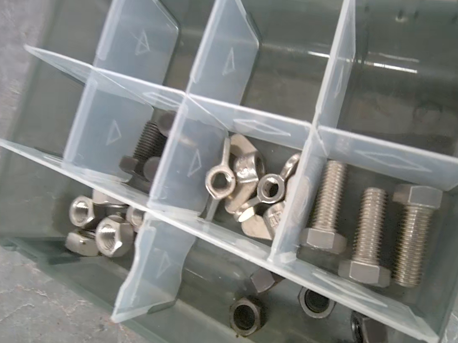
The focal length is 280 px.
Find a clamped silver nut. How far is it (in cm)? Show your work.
Position in the image: (114, 229)
Endpoints: (114, 215), (114, 257)
Span in the image = 257 - 215 = 42 px
Actual span ~ 2.7 cm
Depth = focal length * actual span / span in the image = 280 * 2.7 / 42 = 18.0 cm
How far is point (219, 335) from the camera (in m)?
0.183
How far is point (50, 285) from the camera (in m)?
0.249
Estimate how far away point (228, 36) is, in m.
0.166
